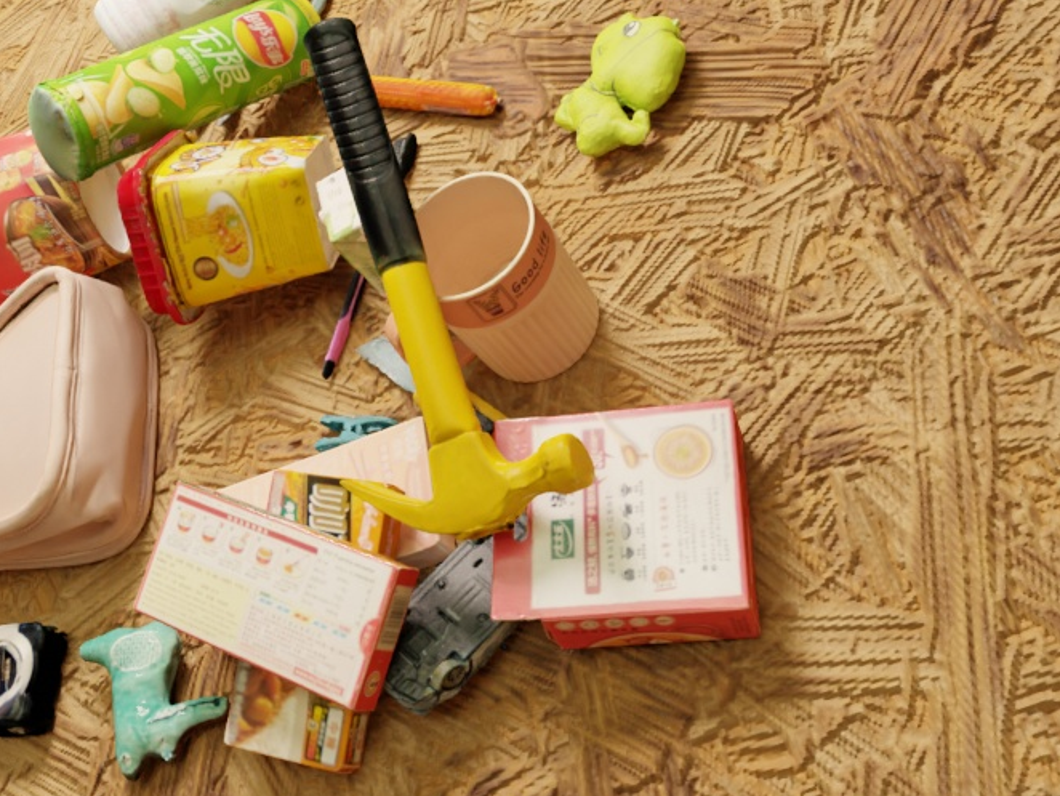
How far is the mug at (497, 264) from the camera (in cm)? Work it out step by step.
Edge pixels: (464, 175), (547, 380)
True size ≈ 12.7 cm
Apparent size = √((547 − 464)² + (380 − 175)²) = 221 px
Focal length ≈ 1470 px
Depth = focal length × true size ÷ apparent size = 1470 × 12.7 ÷ 221 = 84.5 cm
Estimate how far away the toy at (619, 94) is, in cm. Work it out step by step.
Edge pixels: (663, 15), (584, 154)
True size ≈ 10.2 cm
Apparent size = √((663 − 584)² + (154 − 15)²) = 160 px
Depth = focal length × true size ÷ apparent size = 1470 × 10.2 ÷ 160 = 93.7 cm
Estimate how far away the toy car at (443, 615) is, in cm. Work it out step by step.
Edge pixels: (492, 539), (409, 709)
True size ≈ 10.1 cm
Apparent size = √((492 − 409)² + (709 − 539)²) = 189 px
Depth = focal length × true size ÷ apparent size = 1470 × 10.1 ÷ 189 = 78.6 cm
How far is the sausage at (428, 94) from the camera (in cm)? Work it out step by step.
Edge pixels: (376, 91), (500, 102)
True size ≈ 8.8 cm
Apparent size = √((500 − 376)² + (102 − 91)²) = 124 px
Depth = focal length × true size ÷ apparent size = 1470 × 8.8 ÷ 124 = 104.3 cm
